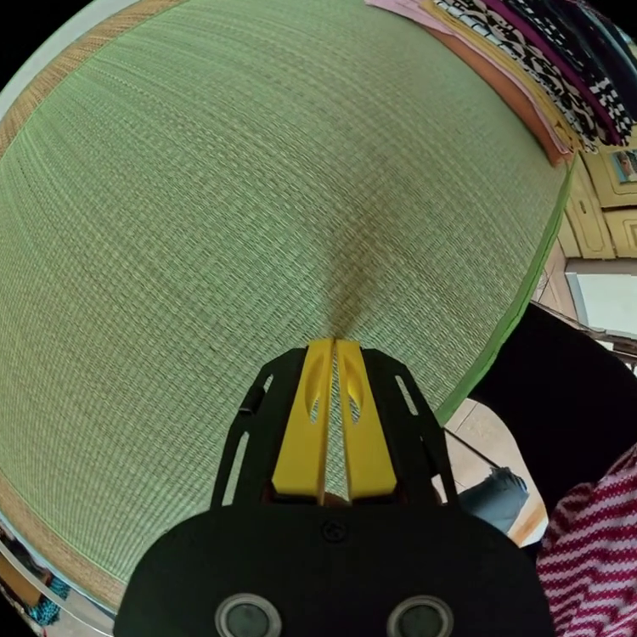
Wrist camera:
distance camera the spot at (x=390, y=167)
Use a full sentence. -> Judging by eye, the spot at (x=390, y=167) is 0.190m from the camera.
Compare the depth of the spot at (x=432, y=153) and the spot at (x=178, y=169); which is closer to the camera? Use a full sentence. -> Comparing the spot at (x=432, y=153) with the spot at (x=178, y=169), the nearer to the camera is the spot at (x=178, y=169).
please estimate depth for the spot at (x=161, y=171)
Use a full sentence. -> In camera coordinates, the spot at (x=161, y=171) has a depth of 0.158m.
Can you tell how far the spot at (x=262, y=282) is from the camera? Tell me briefly. -> Measured from the camera, the spot at (x=262, y=282) is 0.177m away.
Can you tell how far the spot at (x=324, y=192) is from the camera? Use a full sentence. -> In this image, the depth of the spot at (x=324, y=192) is roughly 0.181m.
